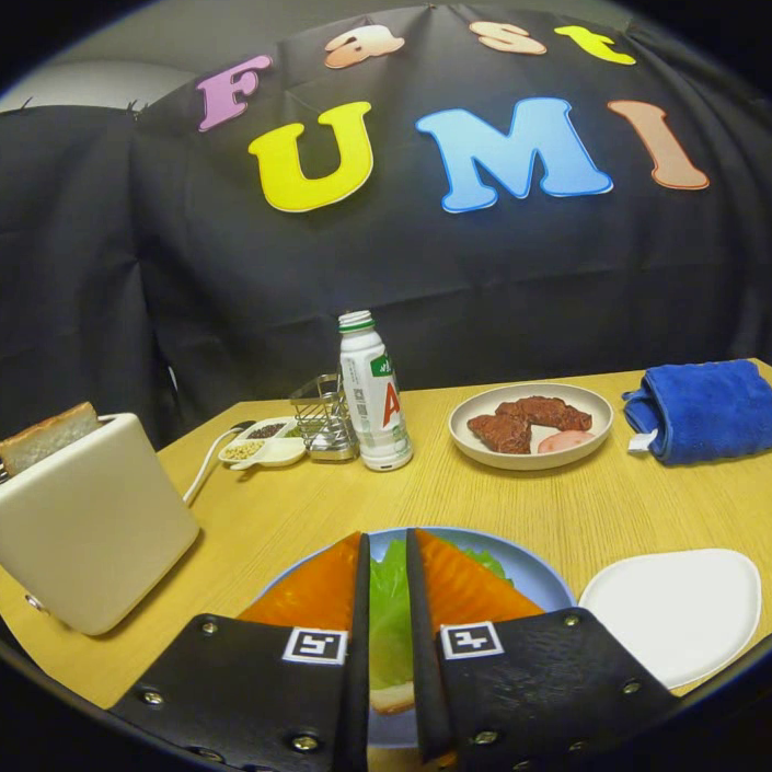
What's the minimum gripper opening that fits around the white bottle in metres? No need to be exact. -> 0.06
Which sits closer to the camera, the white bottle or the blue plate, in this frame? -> blue plate
